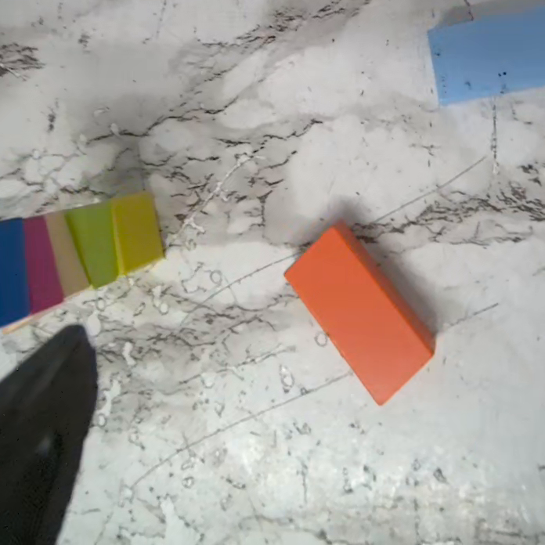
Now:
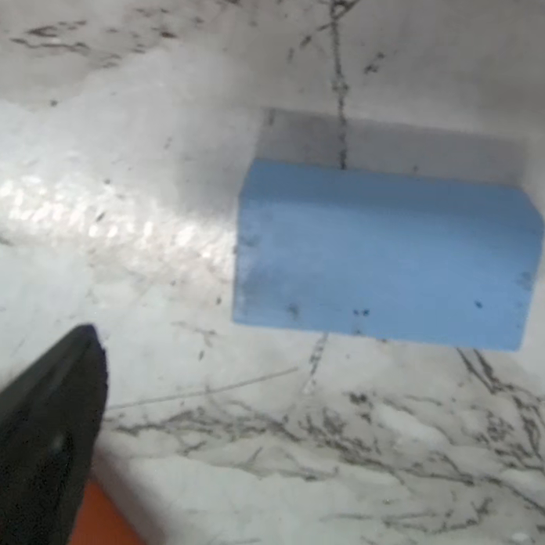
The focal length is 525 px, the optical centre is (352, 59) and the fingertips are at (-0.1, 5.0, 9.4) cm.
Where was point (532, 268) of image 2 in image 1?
out of view
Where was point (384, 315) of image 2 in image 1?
[514, 72]
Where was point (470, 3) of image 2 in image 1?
out of view
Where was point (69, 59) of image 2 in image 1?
[337, 17]
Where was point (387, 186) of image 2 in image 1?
[497, 19]
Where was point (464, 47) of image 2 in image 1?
out of view
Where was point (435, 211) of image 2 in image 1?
[521, 12]
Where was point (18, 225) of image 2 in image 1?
[324, 110]
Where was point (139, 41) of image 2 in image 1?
out of view
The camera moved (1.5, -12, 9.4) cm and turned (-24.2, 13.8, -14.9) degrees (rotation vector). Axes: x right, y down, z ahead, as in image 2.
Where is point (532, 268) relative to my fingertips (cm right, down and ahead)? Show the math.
Same point in image 1: out of view, so can't triangulate
Depth ≈ 10.4 cm
Right of the camera ≈ 3.6 cm
Down from the camera ≈ 3.9 cm
From the fingertips = (right, down, depth) − fingertips = (3.6, 3.9, 10.4) − (-0.1, 5.0, 9.4) = (3.7, -1.1, 1.0) cm
Between the fingers? maybe
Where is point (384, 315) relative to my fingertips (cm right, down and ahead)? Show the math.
Same point in image 1: (514, 72)
Lens distortion: small
Without the rotation = (514, 72) rotated by (24.2, -13.8, 14.9) degrees = (409, -128)
Shift in y = -128 − 315 = -443 px
Pixels from centre = -128 − 59 = -187 px
Depth = (focal length × move down − pixels from centre × move ahead) / shift = (525 × (-12) − (-187) × 9.4) / (-443) = (-6300 − (-1757.8)) / (-443) = -4542.2 / (-443) = 10.3 cm
Right of the camera ≈ 0.6 cm
Down from the camera ≈ 4.7 cm
From the fingertips = (right, down, depth) − fingertips = (0.6, 4.7, 10.3) − (-0.1, 5.0, 9.4) = (0.7, -0.3, 0.9) cm
Between the fingers? maybe
